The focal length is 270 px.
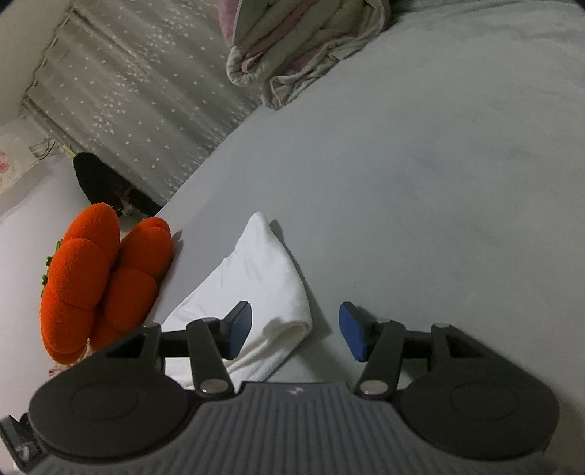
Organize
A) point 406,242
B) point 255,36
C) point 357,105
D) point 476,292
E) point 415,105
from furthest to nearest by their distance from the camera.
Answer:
point 255,36, point 357,105, point 415,105, point 406,242, point 476,292

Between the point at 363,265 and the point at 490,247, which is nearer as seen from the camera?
the point at 490,247

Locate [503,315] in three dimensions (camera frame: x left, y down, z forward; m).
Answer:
(-0.091, 0.032, 0.089)

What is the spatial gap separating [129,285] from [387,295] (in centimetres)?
41.7

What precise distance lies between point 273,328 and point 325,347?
0.040 m

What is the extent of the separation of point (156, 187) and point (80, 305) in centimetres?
227.1

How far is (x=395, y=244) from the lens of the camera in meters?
0.158

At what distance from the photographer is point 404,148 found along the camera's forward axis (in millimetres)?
202

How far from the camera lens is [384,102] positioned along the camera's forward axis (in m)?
0.273

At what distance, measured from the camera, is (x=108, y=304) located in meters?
0.374

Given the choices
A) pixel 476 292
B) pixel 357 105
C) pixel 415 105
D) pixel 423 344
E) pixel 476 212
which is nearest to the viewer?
pixel 423 344

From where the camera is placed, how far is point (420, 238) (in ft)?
0.483

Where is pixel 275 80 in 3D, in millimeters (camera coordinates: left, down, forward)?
(54, -436, 625)

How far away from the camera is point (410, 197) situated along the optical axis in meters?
0.169

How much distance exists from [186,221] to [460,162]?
1.970 feet

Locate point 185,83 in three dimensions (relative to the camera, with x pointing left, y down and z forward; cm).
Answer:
(88.2, -128.8, 175.1)

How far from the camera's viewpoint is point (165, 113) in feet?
6.149

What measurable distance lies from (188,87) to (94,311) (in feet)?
6.694

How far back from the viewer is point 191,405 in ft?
0.159

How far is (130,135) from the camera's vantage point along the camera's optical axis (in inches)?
76.30

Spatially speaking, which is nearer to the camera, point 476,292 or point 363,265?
point 476,292

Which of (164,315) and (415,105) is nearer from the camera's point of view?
(415,105)

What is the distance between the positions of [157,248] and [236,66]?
19.73 inches
